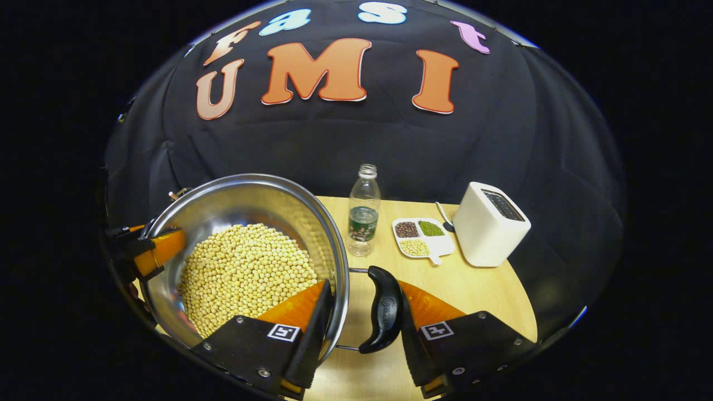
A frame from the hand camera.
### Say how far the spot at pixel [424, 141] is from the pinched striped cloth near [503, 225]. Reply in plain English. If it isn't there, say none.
none

### Which is closer to the camera if you compare the spot at pixel [333, 148] and the white toaster? Reply in plain English. If it isn't there, say none.
Comparing the spot at pixel [333, 148] with the white toaster, the nearer to the camera is the white toaster.

